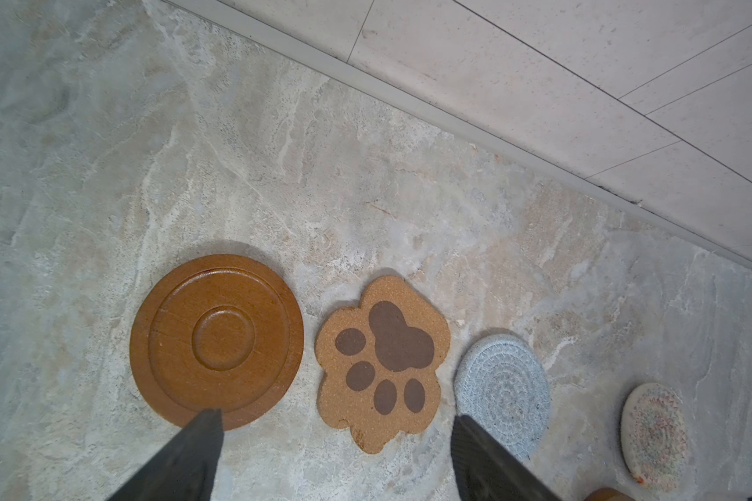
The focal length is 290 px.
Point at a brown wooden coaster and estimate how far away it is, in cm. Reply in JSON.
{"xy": [218, 333], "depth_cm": 20.2}
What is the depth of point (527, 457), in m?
0.268
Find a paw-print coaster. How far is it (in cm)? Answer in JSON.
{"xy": [382, 342], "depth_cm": 24.0}
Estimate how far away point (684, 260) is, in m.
0.396
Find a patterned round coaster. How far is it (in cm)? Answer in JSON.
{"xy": [502, 392], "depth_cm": 26.9}
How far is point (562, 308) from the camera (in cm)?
31.4
